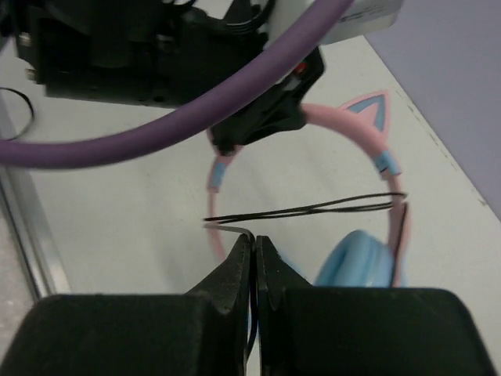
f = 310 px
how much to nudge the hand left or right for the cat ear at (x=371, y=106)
right 0.110 m
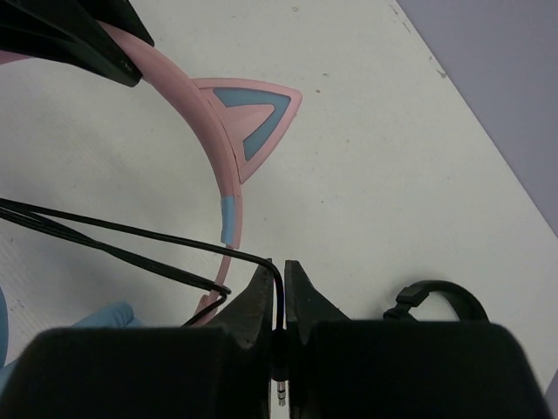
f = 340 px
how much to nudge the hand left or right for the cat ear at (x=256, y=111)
left 0.010 m
